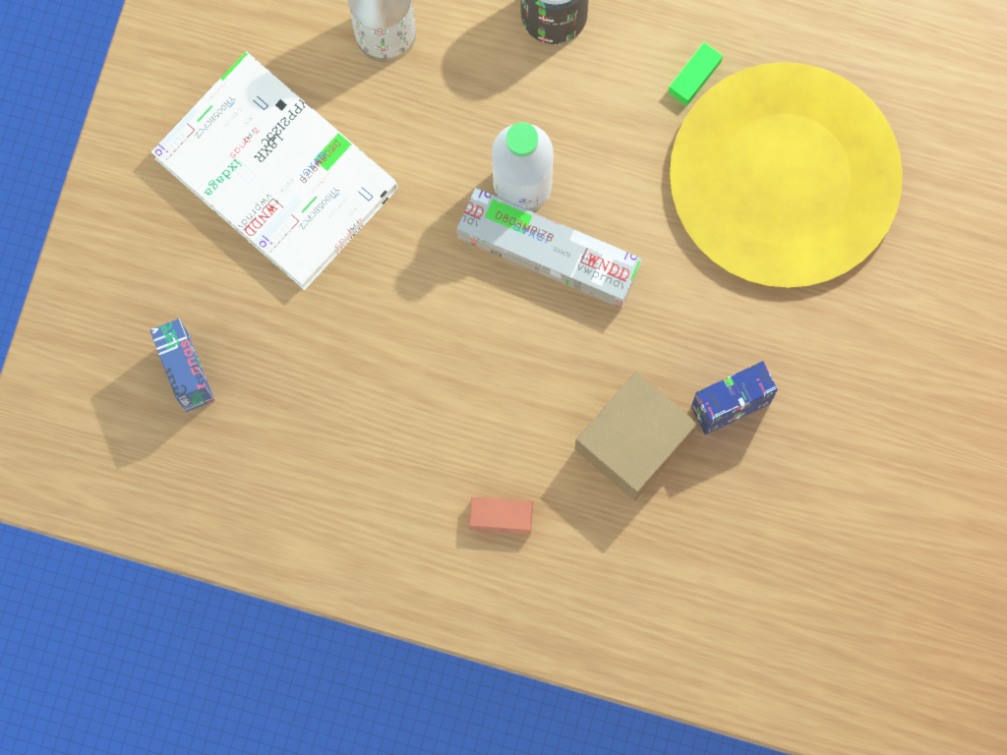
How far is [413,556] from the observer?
2639 mm

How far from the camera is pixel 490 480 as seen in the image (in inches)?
104.40

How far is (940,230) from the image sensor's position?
2.693 metres

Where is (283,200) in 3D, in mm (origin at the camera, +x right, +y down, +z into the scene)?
(-216, -174, 2678)

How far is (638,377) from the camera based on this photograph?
2603 mm

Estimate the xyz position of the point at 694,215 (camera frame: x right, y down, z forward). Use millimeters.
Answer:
(188, -159, 2683)

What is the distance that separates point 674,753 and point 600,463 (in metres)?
0.736

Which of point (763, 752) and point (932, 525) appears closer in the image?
point (932, 525)

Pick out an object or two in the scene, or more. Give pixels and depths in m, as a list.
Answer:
- box (635, 435): 2.592 m

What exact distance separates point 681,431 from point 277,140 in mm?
494

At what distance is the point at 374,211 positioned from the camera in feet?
8.861

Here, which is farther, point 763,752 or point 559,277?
point 763,752

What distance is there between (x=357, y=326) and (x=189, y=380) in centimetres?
18.6

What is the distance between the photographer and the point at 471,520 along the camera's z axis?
103.17 inches

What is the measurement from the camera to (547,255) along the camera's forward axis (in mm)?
2651

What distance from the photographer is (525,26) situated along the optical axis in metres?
2.719

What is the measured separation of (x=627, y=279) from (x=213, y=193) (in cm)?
41.6
